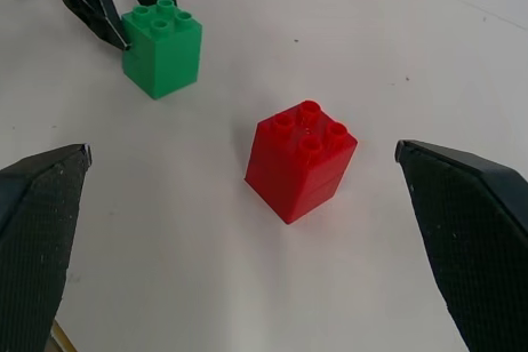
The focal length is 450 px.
(1) Determine the physical width of the red cube. Report lengths in inches. Tell me briefly.
Solution: Maybe 1.9 inches.
(2) Could you estimate how far the red cube is from the camera (inches)? Tell me briefly.
Solution: 7.0 inches from the camera.
